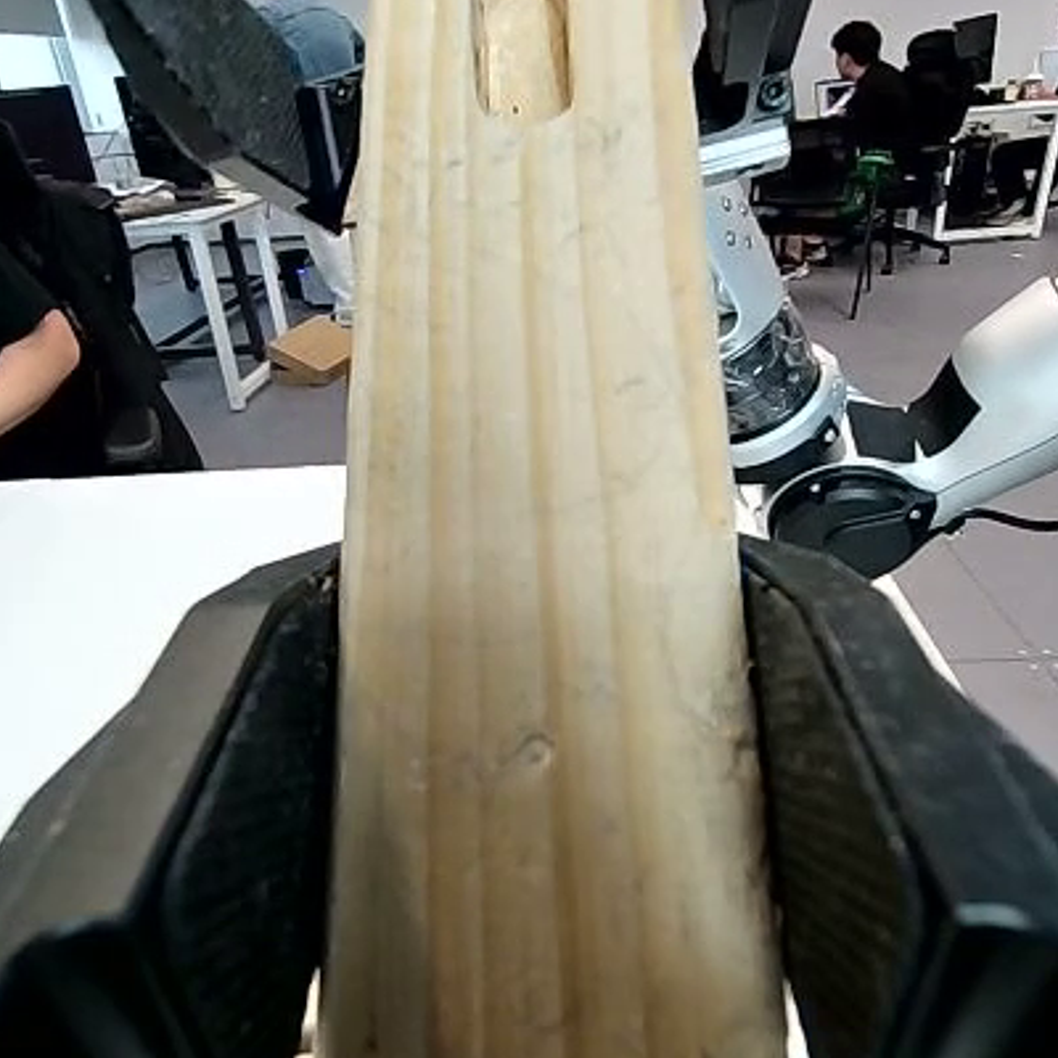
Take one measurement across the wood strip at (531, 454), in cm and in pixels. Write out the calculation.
Actual span: about 3.9 cm
Endpoints: (350, 454), (726, 454)
Span in the image = 726 - 350 = 376 px
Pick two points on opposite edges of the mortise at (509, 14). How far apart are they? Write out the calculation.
Actual span: about 1.1 cm
Endpoints: (474, 16), (566, 13)
Span in the image = sqrt((566 - 474)^2 + (16 - 13)^2) = 92 px
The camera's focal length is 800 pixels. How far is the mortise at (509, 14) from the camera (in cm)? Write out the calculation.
Distance from the camera = focal length * actual span / span in the image = 800 * 1.1 / 92 = 9.6 cm
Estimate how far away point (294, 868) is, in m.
0.069
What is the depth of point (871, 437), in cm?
35.6
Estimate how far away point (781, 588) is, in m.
0.073
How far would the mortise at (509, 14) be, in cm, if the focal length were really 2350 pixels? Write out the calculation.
Distance from the camera = focal length * actual span / span in the image = 2350 * 1.1 / 92 = 28.1 cm
